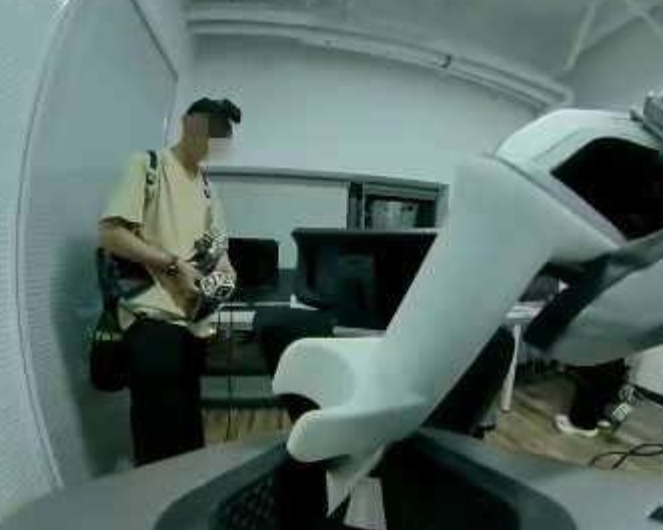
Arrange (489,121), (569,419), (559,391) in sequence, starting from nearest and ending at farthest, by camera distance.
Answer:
(569,419) → (559,391) → (489,121)

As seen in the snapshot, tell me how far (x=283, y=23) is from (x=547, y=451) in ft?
11.21

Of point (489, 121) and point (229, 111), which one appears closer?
point (229, 111)

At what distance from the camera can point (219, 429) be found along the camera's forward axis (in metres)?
1.80

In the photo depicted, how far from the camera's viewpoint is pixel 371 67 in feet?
7.80

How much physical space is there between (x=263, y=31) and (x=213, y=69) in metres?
0.52

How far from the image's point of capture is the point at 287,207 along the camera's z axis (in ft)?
8.08

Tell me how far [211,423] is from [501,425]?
2.01 meters

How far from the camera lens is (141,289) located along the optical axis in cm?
96.8

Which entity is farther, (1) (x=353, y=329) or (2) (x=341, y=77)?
(2) (x=341, y=77)

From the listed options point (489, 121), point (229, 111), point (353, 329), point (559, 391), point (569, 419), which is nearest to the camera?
point (353, 329)

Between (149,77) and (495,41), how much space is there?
9.980 ft

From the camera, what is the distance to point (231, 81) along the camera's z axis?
7.330ft

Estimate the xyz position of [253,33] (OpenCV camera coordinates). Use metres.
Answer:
(-0.624, -1.759, 1.987)

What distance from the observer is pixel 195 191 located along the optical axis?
1.11m

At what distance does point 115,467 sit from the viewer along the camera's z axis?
3.884ft

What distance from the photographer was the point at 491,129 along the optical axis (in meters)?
2.57

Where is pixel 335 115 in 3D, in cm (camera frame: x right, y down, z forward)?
(1.6, -124.0, 236.9)

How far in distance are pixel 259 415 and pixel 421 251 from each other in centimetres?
203.4

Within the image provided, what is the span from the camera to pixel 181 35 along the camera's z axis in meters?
1.82

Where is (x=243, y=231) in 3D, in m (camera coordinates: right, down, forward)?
(-0.711, -0.276, 2.419)

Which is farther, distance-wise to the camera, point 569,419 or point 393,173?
point 393,173

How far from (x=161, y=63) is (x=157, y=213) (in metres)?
1.42
